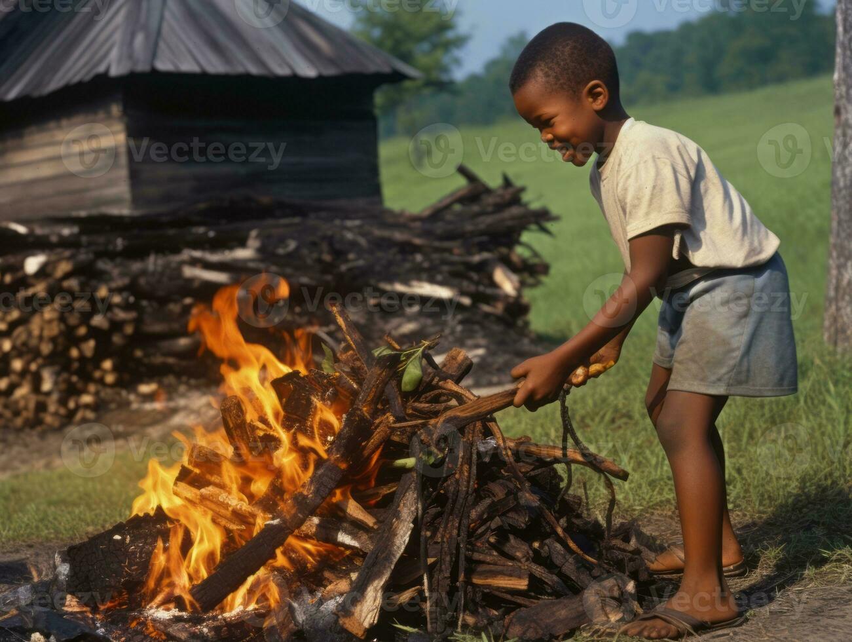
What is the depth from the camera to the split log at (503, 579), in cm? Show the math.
Opposite edges: (470, 574), (529, 580)
True size across the view ≈ 21.3 cm
Size in the image = √((529 − 470)² + (580 − 574)²) = 59 px
Focal length ≈ 850 px
Depth = focal length × true size ÷ size in the image = 850 × 21.3 ÷ 59 = 306.9 cm
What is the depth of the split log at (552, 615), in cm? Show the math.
Opposite edges: (505, 630), (586, 611)
True size across the view ≈ 28.7 cm
Size in the image = √((586 − 505)² + (630 − 611)²) = 83 px
Depth = focal length × true size ÷ size in the image = 850 × 28.7 ÷ 83 = 293.9 cm
